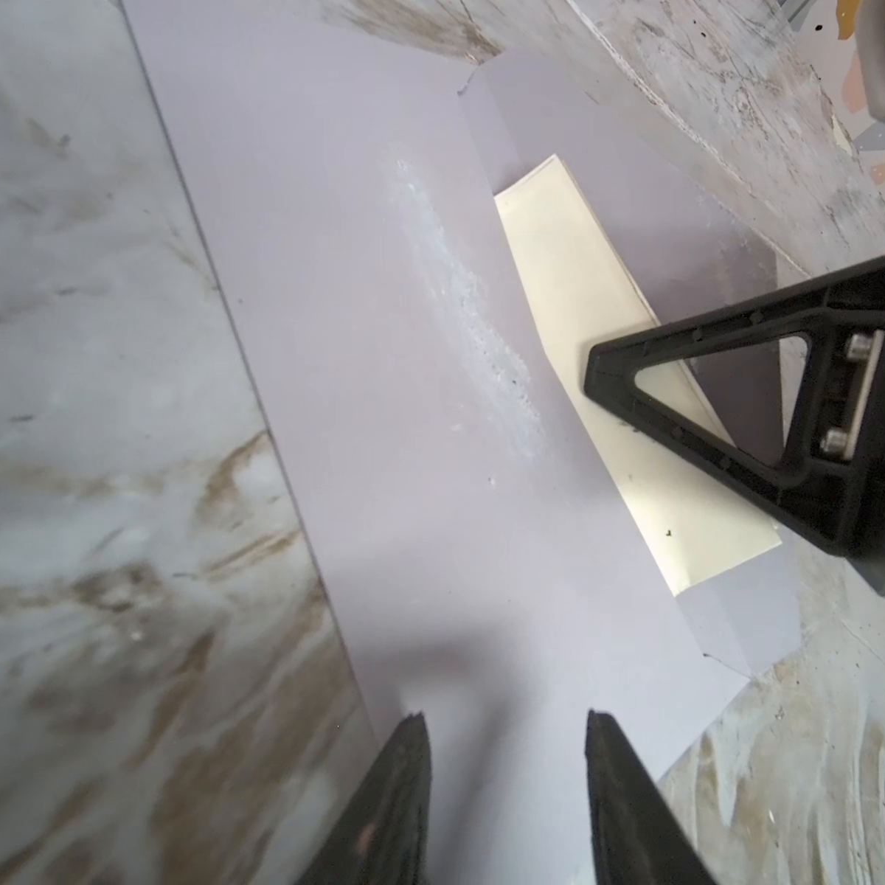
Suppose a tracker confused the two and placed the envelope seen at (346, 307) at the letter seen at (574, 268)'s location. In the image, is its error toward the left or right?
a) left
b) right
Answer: b)
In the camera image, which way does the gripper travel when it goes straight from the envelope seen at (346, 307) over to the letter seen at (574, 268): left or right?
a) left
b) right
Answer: b)
